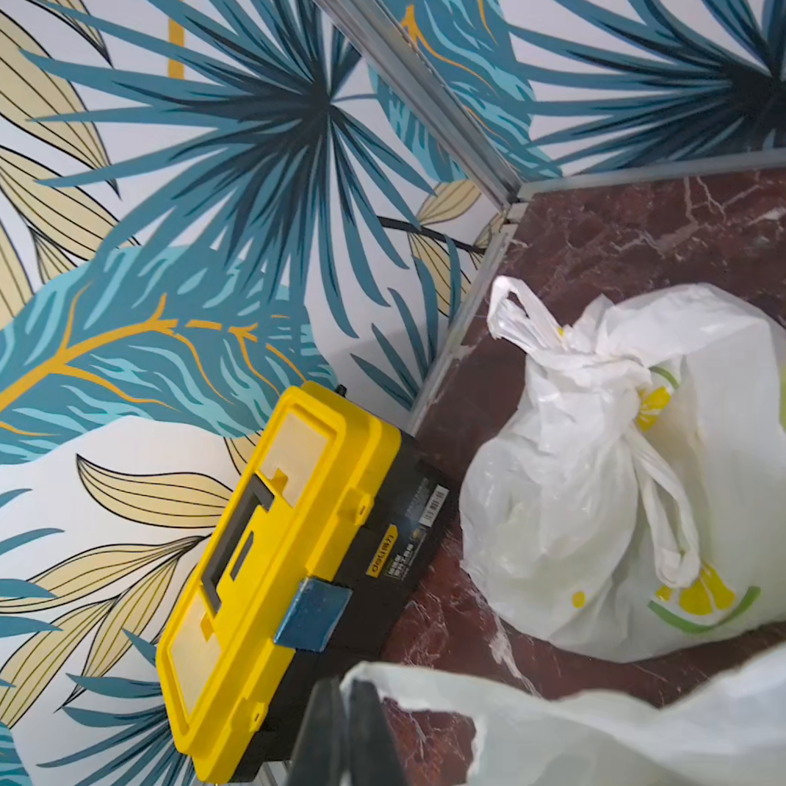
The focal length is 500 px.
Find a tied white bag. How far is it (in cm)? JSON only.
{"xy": [644, 429], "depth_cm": 34.6}
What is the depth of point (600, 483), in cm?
32.7
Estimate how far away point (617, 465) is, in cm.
32.6
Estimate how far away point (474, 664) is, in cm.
46.7
